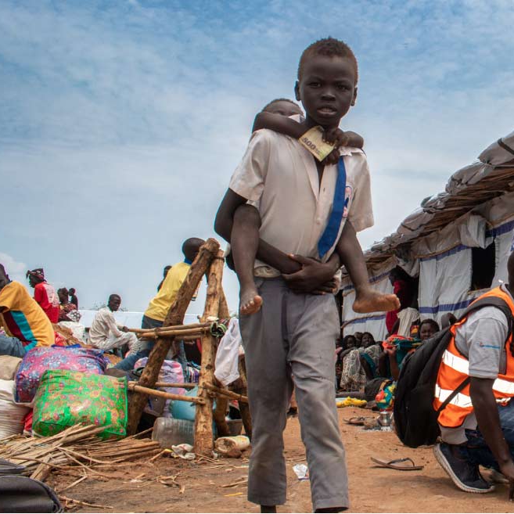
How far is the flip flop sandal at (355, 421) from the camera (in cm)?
758.8
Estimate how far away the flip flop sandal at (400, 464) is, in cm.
449.2
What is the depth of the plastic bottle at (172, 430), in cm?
518.8
